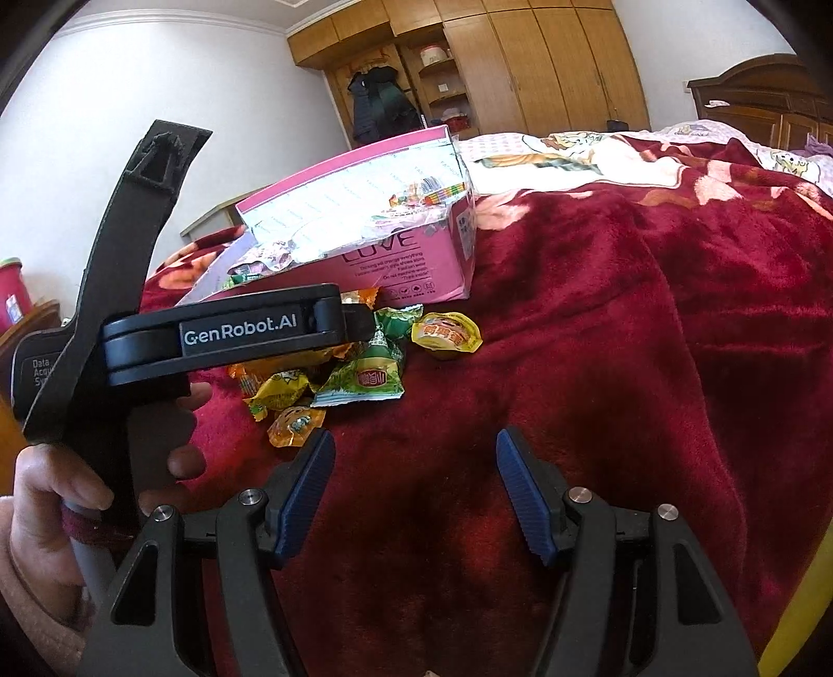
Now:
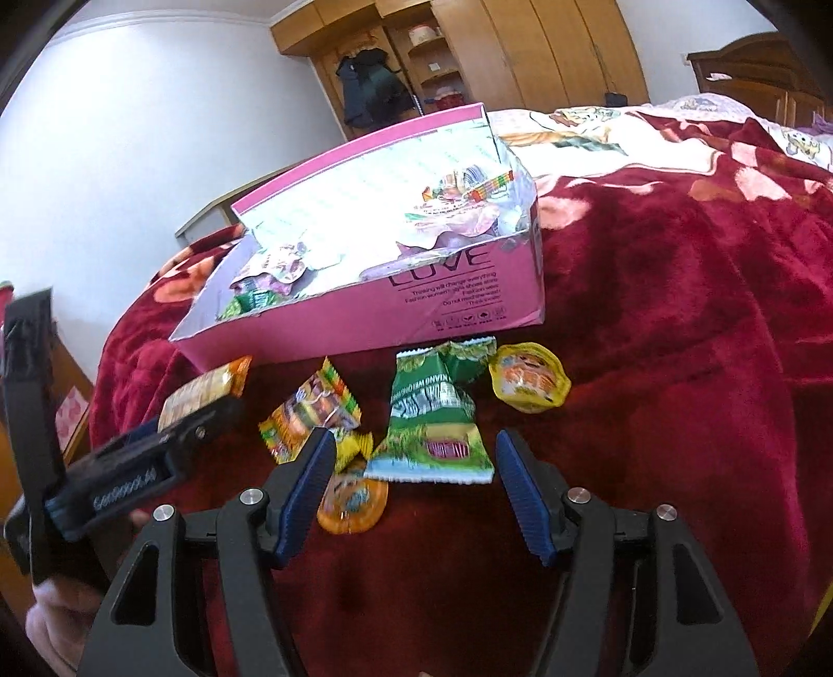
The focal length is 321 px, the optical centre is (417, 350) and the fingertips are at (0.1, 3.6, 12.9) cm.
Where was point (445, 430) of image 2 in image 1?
[371, 362]
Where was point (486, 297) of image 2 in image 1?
[416, 273]
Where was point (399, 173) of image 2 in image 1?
[375, 183]
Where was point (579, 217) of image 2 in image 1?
[518, 219]
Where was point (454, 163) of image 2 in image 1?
[420, 175]
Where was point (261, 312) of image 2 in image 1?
[247, 283]
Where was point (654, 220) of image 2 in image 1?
[582, 217]
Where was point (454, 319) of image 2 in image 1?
[393, 291]
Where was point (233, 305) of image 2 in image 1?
[228, 282]
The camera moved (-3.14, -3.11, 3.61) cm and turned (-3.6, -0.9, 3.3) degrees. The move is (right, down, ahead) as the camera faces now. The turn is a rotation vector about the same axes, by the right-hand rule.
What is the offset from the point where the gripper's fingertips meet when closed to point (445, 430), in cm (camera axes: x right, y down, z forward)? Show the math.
Same point in image 1: (371, 362)
Lens distortion: small
With the camera's turn undone = (371, 362) rotated by (3.6, 0.9, -3.3) degrees = (376, 344)
Parallax in y = 344 − 430 = -86 px
Pixels from centre = 344 − 350 = -6 px
Depth = (focal length × move down − pixels from centre × move ahead) / parallax = (321 × (-3.11) − (-6) × 3.61) / (-86) = (-998.31 − (-21.66)) / (-86) = -976.65 / (-86) = 11.4 cm
Right of the camera = (x − centre x) × depth / focal length = (445 − 417) × 11.4 / 321 = 1.0 cm
Down from the camera = (y − centre y) × depth / focal length = (430 − 350) × 11.4 / 321 = 2.8 cm
From the fingertips = (right, down, depth) − fingertips = (1.0, 2.8, 11.4) − (0.1, 3.6, 12.9) = (0.9, -0.8, -1.5) cm
If I closed now, would that point be between the fingertips? maybe
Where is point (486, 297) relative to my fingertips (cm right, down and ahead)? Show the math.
Same point in image 1: (416, 273)
Lens distortion: small
With the camera's turn undone = (416, 273) rotated by (3.6, 0.9, -3.3) degrees = (416, 251)
Parallax in x = 416 − 486 = -70 px
Pixels from centre = 416 − 417 = -1 px
Depth = (focal length × move right − pixels from centre × move ahead) / parallax = (321 × (-3.14) − (-1) × 3.61) / (-70) = (-1007.94 − (-3.61)) / (-70) = -1004.33 / (-70) = 14.3 cm
Right of the camera = (x − centre x) × depth / focal length = (486 − 417) × 14.3 / 321 = 3.1 cm
Down from the camera = (y − centre y) × depth / focal length = (297 − 350) × 14.3 / 321 = -2.4 cm
From the fingertips = (right, down, depth) − fingertips = (3.1, -2.4, 14.3) − (0.1, 3.6, 12.9) = (3.0, -6.0, 1.4) cm
If I closed now, would that point be between the fingertips? no
